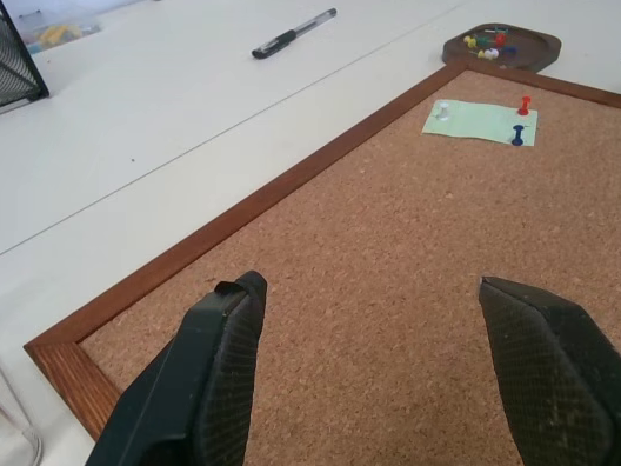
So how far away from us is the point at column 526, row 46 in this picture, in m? 0.417 meters
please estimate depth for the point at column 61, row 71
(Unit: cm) 50.1 centimeters
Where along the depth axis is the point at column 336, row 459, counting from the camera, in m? 0.163 meters
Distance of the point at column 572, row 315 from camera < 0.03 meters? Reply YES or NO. NO
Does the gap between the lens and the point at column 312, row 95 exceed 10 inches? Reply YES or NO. YES
